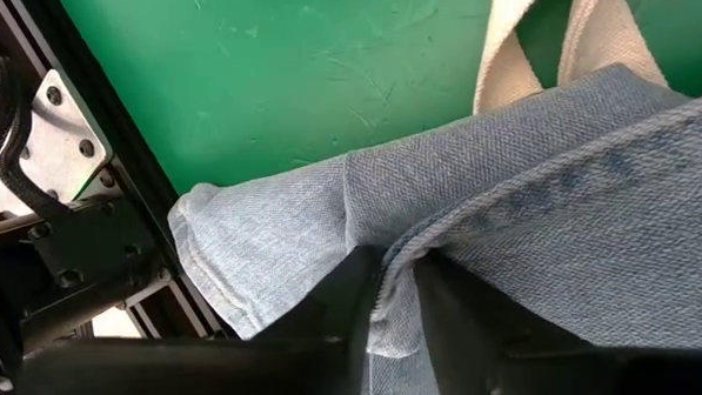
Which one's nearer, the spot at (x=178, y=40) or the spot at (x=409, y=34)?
spot at (x=409, y=34)
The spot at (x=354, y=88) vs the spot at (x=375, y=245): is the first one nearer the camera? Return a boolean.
false
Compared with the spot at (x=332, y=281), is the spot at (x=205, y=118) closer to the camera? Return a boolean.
false
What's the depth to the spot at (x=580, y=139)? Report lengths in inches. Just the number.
3.7
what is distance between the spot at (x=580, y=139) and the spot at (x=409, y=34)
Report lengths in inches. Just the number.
2.6
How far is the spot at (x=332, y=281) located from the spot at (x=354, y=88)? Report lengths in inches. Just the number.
3.4
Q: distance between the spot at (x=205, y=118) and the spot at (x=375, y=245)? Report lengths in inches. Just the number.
4.6
